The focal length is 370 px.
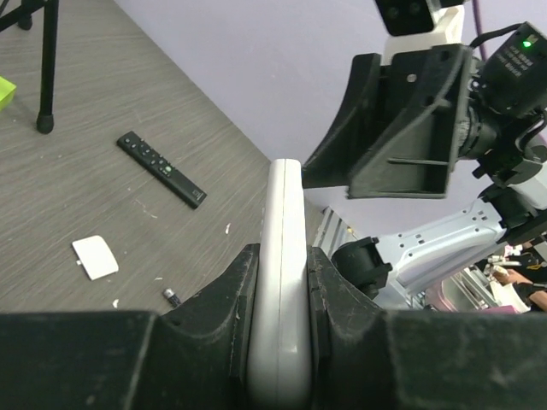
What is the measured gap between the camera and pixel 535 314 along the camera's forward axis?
3.3cm

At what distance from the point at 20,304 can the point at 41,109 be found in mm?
241

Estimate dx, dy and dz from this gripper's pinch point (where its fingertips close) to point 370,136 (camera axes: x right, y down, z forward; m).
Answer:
(0.072, -0.071, 0.129)

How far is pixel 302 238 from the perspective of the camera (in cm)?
13.1

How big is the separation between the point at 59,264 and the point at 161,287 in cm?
11.5

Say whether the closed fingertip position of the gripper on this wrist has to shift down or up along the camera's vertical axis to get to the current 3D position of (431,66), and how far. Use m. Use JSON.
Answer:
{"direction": "up", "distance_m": 0.109}

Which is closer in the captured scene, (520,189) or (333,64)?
(520,189)

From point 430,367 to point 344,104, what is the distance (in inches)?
10.22

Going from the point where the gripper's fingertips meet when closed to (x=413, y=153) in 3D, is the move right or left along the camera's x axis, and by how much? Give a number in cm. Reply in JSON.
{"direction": "right", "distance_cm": 8.9}

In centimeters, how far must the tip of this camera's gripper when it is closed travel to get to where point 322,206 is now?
75.7

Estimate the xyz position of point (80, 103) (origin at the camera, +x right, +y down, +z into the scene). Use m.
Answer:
(-0.284, -0.149, 0.551)

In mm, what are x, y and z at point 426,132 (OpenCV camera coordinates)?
(101, -48, 240)

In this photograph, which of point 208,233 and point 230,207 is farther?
point 230,207

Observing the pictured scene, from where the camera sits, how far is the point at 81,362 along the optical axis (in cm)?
3.2

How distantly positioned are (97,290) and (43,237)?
0.080 metres

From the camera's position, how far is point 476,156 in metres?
0.335

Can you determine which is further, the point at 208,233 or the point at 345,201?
the point at 345,201

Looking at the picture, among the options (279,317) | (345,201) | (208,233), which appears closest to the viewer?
(279,317)

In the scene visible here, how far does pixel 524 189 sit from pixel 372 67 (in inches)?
12.90

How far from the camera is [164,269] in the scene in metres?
0.475

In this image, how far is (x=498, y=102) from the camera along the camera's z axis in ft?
0.953

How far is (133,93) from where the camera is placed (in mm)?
651

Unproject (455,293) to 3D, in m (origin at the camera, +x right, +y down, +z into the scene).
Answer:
(0.524, 0.254, 1.034)

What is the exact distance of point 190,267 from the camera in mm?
504

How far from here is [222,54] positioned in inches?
31.74

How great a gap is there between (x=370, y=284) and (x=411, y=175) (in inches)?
12.97

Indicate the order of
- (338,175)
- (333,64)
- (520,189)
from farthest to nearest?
1. (333,64)
2. (520,189)
3. (338,175)
